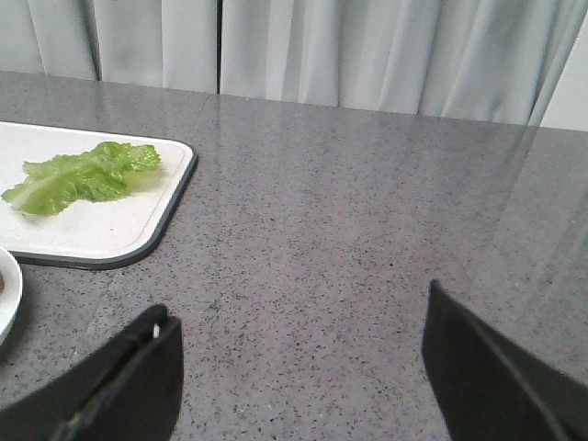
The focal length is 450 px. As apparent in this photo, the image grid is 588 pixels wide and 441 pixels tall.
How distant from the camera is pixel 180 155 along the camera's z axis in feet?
1.790

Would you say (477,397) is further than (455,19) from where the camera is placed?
No

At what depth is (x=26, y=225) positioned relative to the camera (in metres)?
0.406

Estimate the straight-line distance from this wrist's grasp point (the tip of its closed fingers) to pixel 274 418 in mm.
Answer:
188

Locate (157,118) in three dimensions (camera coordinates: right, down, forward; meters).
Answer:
(-0.191, -0.130, 0.650)

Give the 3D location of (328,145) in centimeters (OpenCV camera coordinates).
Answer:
(5.2, -9.0, 63.3)

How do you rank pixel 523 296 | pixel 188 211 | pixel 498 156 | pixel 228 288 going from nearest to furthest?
pixel 228 288, pixel 523 296, pixel 188 211, pixel 498 156

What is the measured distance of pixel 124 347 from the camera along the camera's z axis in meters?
0.090

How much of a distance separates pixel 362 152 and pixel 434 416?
1.303 feet

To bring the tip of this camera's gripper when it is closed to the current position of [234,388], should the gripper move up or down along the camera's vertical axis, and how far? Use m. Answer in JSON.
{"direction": "down", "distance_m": 0.083}

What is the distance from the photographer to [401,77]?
0.740 meters

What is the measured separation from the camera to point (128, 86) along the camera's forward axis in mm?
746

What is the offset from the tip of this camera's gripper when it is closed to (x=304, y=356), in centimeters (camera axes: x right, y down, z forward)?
(0.6, 7.1, 20.4)

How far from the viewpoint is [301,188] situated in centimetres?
52.2

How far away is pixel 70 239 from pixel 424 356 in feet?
1.176

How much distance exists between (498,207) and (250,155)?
0.305 metres

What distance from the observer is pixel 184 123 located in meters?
0.647

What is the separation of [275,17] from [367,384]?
574mm

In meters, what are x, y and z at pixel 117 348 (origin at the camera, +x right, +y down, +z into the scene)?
(-0.034, 0.027, 0.089)

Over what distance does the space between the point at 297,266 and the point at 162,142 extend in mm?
273

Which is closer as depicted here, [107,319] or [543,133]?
[107,319]

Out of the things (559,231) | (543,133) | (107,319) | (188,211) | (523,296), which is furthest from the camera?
(543,133)

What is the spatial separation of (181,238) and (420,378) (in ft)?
0.774

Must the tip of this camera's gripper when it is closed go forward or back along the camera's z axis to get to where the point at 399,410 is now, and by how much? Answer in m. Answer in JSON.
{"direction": "forward", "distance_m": 0.176}

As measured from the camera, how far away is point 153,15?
0.709m

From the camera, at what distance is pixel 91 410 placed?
7.1 centimetres

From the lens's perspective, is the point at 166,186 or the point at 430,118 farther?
the point at 430,118
